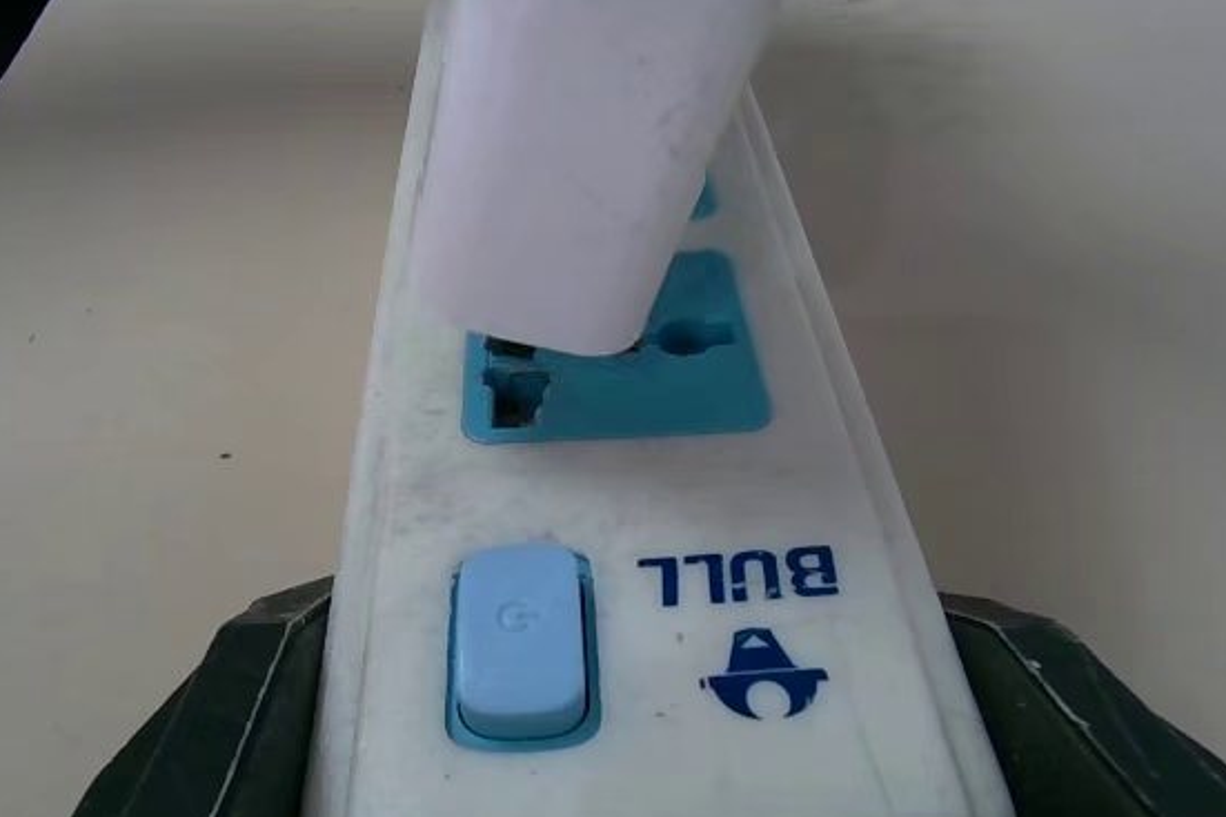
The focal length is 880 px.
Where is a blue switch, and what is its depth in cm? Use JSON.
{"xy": [512, 644], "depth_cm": 7.2}
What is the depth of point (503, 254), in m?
0.07
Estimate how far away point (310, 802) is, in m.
0.07
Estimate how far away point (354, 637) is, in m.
0.08
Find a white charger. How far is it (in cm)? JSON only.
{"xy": [577, 148], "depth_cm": 6.7}
